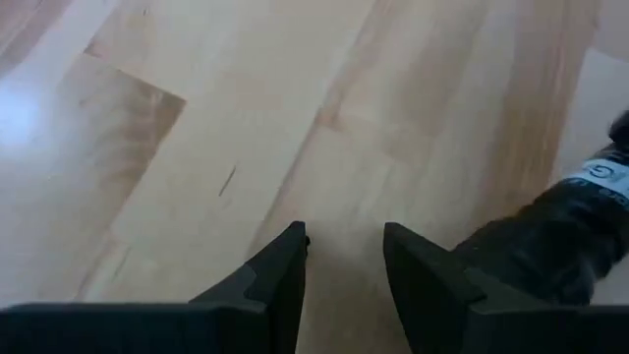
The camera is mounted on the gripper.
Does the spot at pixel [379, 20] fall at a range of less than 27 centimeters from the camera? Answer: Yep.
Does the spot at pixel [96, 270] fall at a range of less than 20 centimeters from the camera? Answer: Yep.
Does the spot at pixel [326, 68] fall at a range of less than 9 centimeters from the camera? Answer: Nope.
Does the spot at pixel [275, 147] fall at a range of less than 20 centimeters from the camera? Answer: Yep.
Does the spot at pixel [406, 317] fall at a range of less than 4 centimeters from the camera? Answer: Nope.
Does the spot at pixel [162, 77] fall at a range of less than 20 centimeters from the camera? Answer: Yep.
